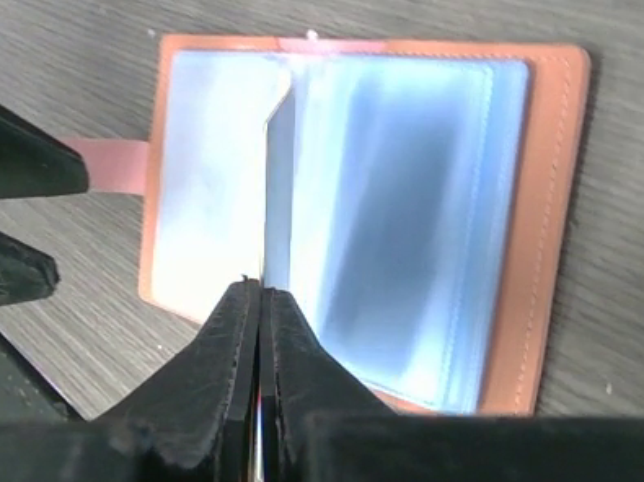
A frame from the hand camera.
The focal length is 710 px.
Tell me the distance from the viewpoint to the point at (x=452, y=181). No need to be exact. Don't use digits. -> Eight inches
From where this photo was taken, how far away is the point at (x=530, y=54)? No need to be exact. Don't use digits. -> Seven inches
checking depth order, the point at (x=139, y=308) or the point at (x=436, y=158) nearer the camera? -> The point at (x=436, y=158)
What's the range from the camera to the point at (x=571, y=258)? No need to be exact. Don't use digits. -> Seven inches
